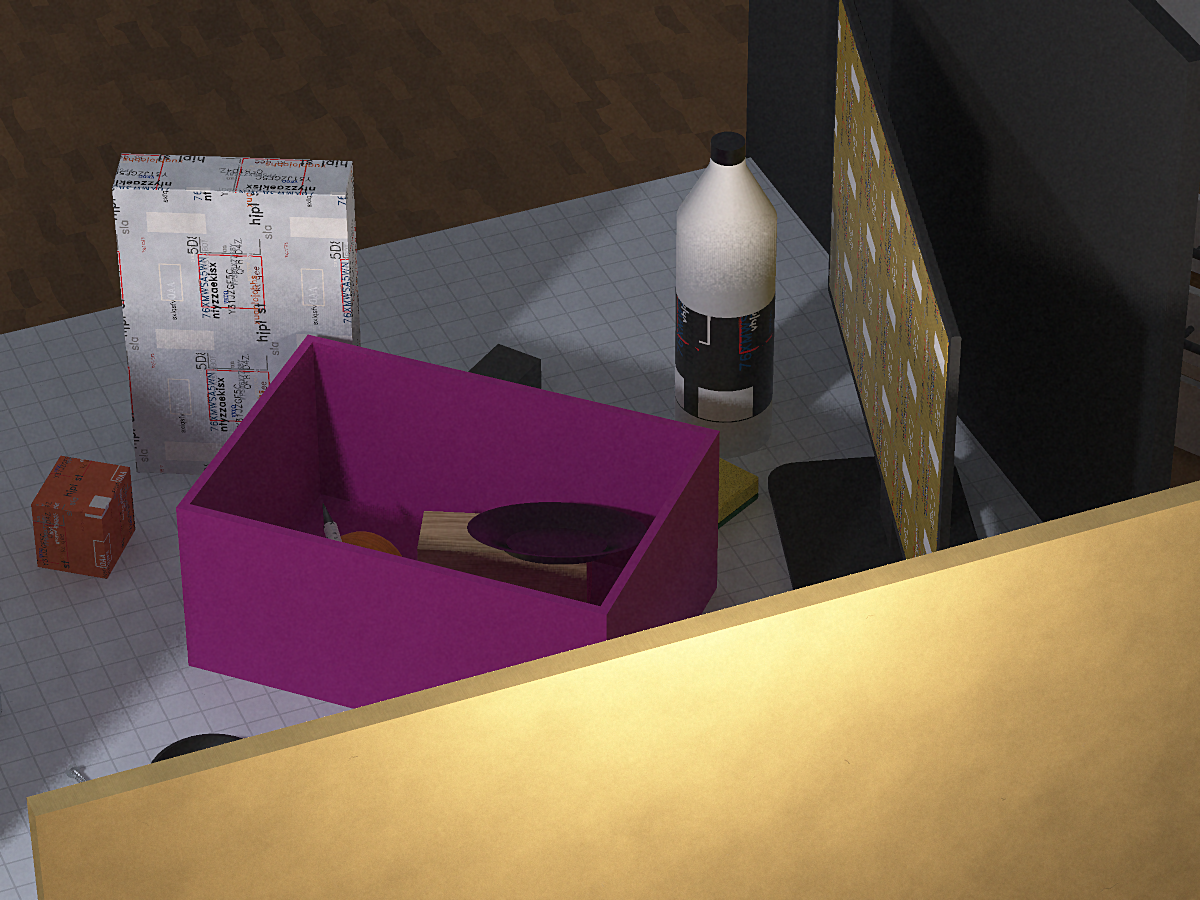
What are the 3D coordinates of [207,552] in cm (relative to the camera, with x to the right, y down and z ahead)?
(-32.4, 8.5, 358.5)

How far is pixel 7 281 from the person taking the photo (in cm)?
544.1

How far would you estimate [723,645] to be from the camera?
2983 mm

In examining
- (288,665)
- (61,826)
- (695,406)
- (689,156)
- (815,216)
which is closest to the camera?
(61,826)

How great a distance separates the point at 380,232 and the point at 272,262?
1794 mm

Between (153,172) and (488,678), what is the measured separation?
0.926 metres

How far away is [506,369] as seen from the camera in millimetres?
3949

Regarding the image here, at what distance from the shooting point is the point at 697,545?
3663mm

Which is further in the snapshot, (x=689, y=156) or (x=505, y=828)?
(x=689, y=156)

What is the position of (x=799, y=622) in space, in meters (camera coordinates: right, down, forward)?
(0.138, 0.119, 2.999)

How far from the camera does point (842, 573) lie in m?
3.751

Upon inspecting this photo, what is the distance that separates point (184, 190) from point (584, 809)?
2.917 feet

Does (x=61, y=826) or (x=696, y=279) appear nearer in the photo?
(x=61, y=826)

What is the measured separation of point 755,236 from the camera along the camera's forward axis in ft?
12.342

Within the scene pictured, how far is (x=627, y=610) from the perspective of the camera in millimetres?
3510

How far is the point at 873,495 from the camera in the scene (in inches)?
151.10

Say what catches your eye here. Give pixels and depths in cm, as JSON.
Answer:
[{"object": "bottle", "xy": [726, 302], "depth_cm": 379.3}, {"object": "box", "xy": [83, 517], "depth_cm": 372.7}]

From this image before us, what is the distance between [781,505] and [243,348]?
49.2 cm
